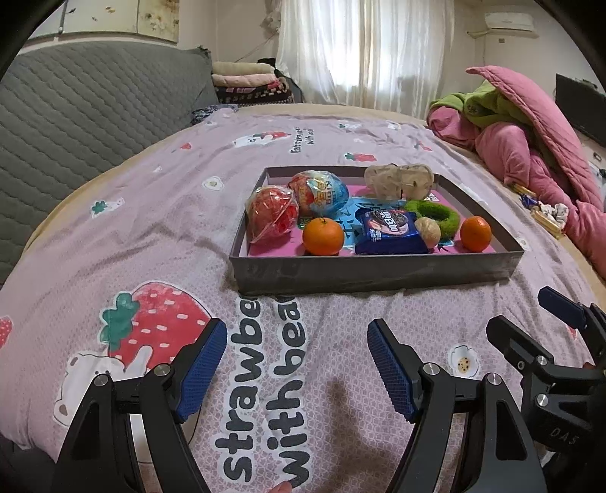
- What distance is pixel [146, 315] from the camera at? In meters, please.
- 0.159 meters
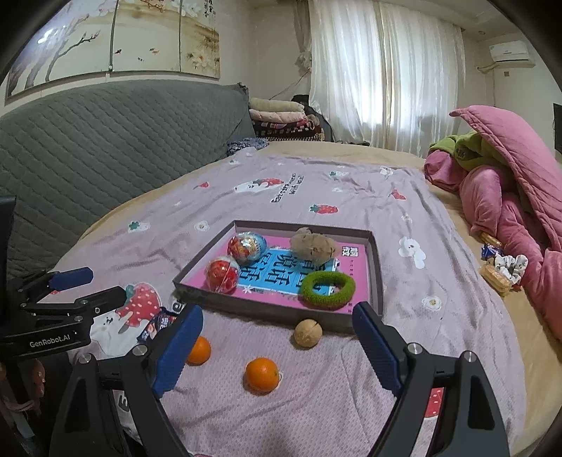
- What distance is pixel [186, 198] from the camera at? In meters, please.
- 0.673 meters
